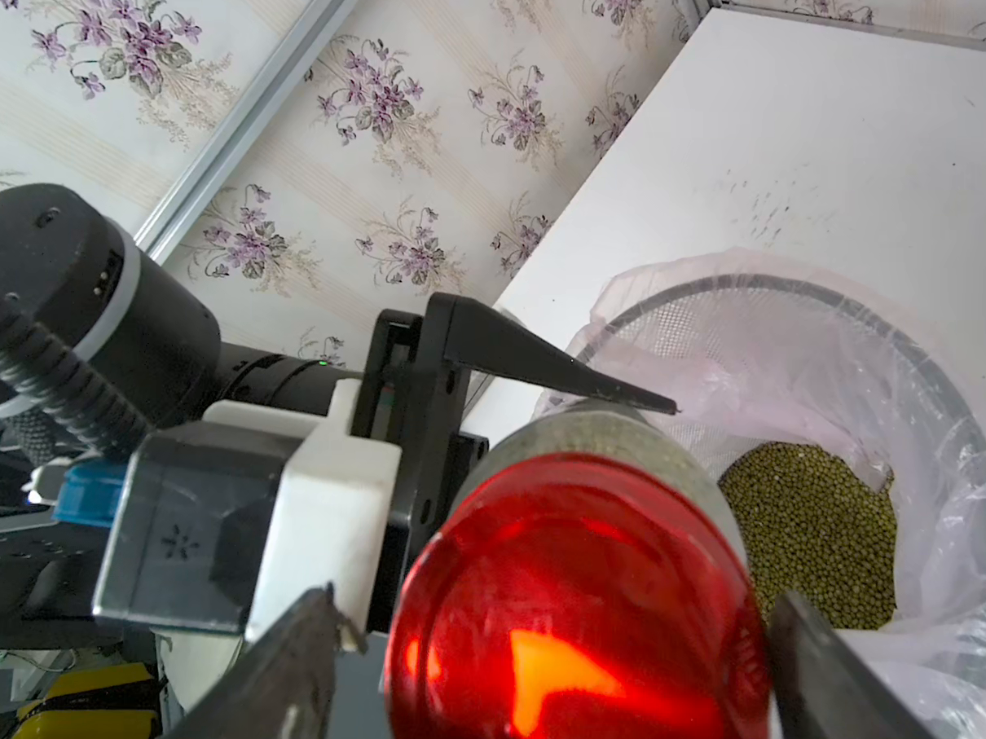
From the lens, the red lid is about 8 centimetres away.
